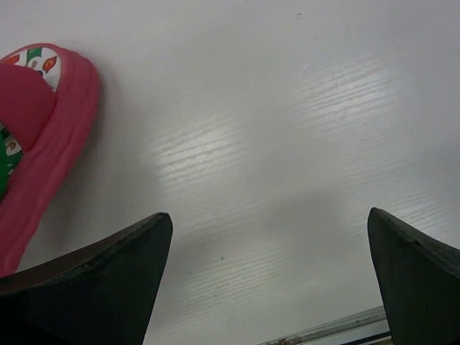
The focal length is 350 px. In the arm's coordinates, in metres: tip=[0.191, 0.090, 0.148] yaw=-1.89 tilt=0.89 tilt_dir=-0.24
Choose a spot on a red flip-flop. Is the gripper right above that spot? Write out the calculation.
Red flip-flop: at (49, 84)
Where the gripper would land: (291, 201)
Gap right in the picture ≈ -0.157 m
Gap up in the picture ≈ 0.083 m
Picture right, in the arm's axes = (cos(yaw), sin(yaw)) = (cos(-1.89), sin(-1.89)) = (-0.314, -0.949)
Picture up, in the arm's axes = (-sin(yaw), cos(yaw)) = (0.949, -0.314)
Move = gap right × picture right + gap up × picture up = -0.157 × (-0.314, -0.949) + 0.083 × (0.949, -0.314) = (0.128, 0.123) m
New position = tip + move = (0.191, 0.090) + (0.128, 0.123) = (0.319, 0.213) m
Distance to move = √(0.128² + 0.123²) = 0.178 m
Lined up (within 0.02 m)? 0.178 ≥ 0.02, so no
